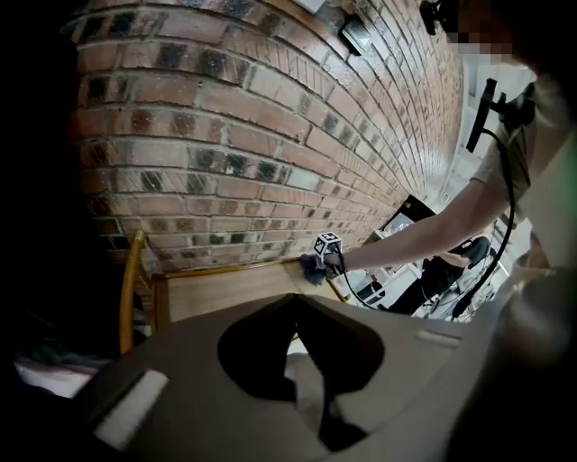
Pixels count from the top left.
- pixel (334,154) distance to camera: 0.383 meters
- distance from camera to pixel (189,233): 0.334 meters
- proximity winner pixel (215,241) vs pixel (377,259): pixel (377,259)
